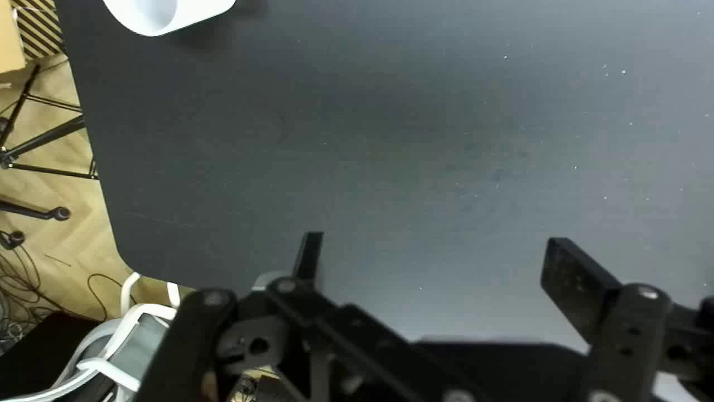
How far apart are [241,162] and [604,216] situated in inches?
13.99

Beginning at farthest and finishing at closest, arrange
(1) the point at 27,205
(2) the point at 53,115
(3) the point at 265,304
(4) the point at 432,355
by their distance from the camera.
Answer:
(1) the point at 27,205
(2) the point at 53,115
(3) the point at 265,304
(4) the point at 432,355

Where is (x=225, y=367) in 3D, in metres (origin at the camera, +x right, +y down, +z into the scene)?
(-0.035, 0.043, 0.107)

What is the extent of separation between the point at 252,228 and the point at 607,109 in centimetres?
36.7

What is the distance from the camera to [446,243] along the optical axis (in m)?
0.42

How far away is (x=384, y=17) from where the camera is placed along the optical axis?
0.33 metres

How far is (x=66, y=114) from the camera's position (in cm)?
144.1

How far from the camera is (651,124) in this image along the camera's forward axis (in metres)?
0.33

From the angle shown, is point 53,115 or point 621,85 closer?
point 621,85

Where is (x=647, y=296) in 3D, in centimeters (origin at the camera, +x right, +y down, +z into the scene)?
(8.0, 2.6, 11.3)

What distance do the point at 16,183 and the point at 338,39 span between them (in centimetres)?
188.5

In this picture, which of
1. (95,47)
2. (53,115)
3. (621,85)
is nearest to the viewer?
(621,85)

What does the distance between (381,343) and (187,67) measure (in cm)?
38.3

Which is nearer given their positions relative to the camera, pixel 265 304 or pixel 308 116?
pixel 265 304

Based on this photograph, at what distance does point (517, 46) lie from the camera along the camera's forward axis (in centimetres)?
31.9

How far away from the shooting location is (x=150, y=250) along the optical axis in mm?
523

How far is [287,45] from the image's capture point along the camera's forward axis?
36.0 centimetres

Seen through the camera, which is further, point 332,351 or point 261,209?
point 261,209

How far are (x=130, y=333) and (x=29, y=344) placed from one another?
706 millimetres

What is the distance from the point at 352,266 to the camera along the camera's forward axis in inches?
18.34

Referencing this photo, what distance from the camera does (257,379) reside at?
208.2 cm

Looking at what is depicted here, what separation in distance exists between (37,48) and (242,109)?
1.11 m

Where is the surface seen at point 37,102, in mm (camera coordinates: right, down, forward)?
(-1125, -352, 1435)
